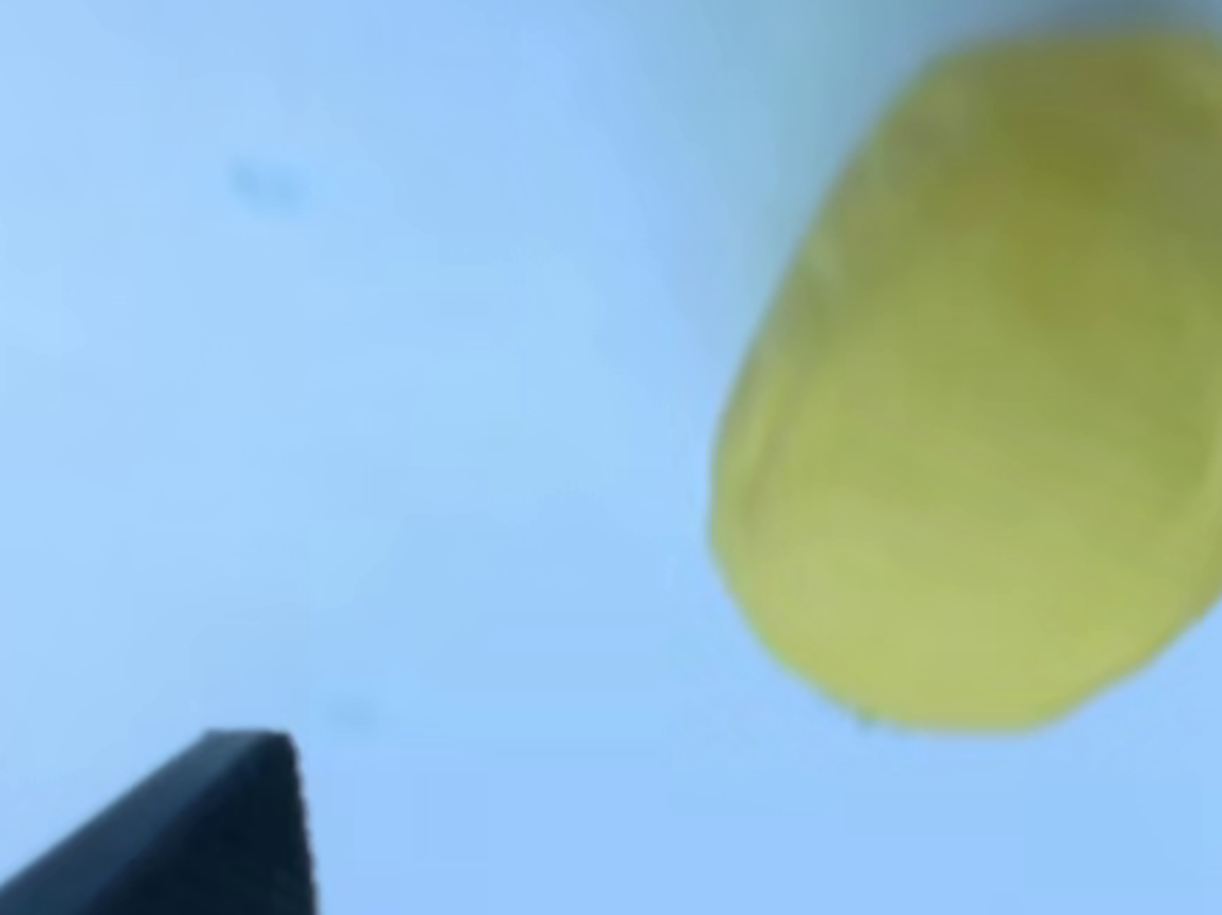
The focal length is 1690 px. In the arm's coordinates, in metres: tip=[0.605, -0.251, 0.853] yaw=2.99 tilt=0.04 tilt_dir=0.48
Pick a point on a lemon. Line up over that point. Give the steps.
Lemon: pixel (1022, 417)
Going straight down, the gripper lands at: (873, 368)
Gap right in the picture ≈ 0.017 m
Gap up in the picture ≈ -0.004 m
Picture right, in the arm's axes = (cos(yaw), sin(yaw)) = (cos(2.99), sin(2.99)) = (-0.989, 0.151)
Picture up, in the arm's axes = (-sin(yaw), cos(yaw)) = (-0.151, -0.989)
Move = gap right * picture right + gap up * picture up = 0.017 * (-0.989, 0.151) + (-0.004) * (-0.151, -0.989) = (-0.016, 0.007) m
New position = tip + move = (0.605, -0.251) + (-0.016, 0.007) = (0.589, -0.244) m
Distance to move = sqrt((-0.016)^2 + 0.007^2) = 0.017 m
Lined up to begin with (within 0.02 m)? 0.017 < 0.02, so yes
